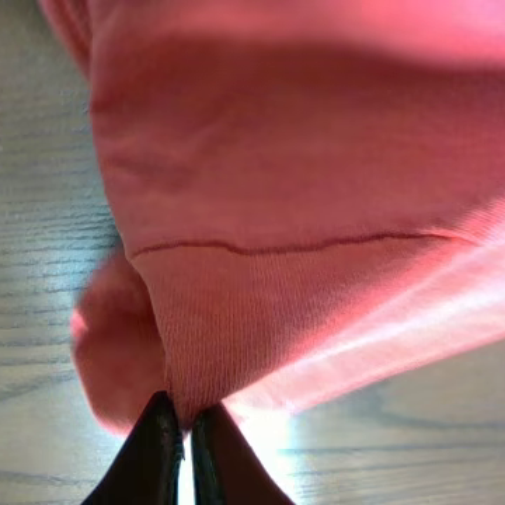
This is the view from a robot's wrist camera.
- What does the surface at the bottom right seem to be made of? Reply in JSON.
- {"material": "wood"}
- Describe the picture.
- A dark gripper pinches the ribbed edge of a piece of red fabric lying on a grey-brown wood-grain surface.
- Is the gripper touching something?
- Yes, its tips are pinching the edge of an item.
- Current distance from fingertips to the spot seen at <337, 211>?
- 4.0 inches
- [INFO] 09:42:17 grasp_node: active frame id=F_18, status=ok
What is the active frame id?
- It's F_18.
